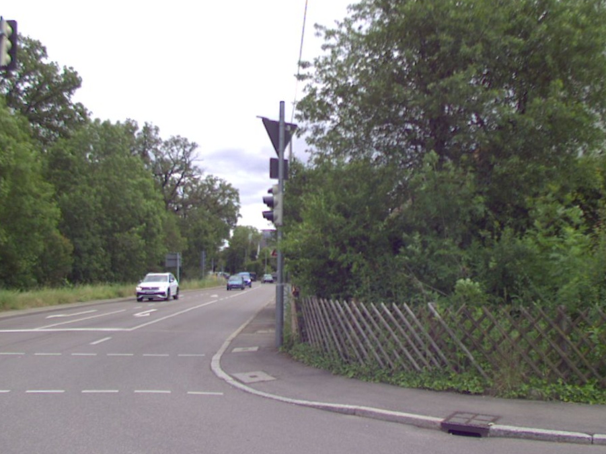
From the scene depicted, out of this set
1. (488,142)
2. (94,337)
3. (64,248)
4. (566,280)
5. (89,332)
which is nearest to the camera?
(566,280)

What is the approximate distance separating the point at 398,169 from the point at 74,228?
43.8m

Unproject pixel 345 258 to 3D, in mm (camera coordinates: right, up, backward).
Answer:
(699, -509, -11142)

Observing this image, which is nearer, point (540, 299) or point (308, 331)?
point (540, 299)

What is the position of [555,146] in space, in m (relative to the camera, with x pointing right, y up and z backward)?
(4.22, 1.32, -11.50)

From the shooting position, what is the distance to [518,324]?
835 centimetres

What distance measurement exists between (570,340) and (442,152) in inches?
194

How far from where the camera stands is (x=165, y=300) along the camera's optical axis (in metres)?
38.6

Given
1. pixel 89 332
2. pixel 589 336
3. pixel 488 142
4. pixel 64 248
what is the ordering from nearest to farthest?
pixel 589 336 < pixel 488 142 < pixel 89 332 < pixel 64 248

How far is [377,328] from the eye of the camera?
34.0ft

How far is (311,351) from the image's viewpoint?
11.4 meters

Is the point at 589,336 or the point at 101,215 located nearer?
the point at 589,336

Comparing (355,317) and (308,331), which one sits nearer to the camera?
(355,317)

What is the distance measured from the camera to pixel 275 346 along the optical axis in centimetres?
1378

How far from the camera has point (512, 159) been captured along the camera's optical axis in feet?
37.9

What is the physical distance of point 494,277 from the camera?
10.2 metres

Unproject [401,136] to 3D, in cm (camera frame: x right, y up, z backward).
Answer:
(196, 174, -1355)

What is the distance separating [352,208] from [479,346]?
12.4ft

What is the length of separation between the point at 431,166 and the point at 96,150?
44.1m

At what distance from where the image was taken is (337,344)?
10400 millimetres

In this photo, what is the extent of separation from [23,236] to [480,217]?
31.6m

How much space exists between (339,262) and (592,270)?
12.9ft

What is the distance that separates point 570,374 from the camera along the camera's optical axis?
8032 millimetres
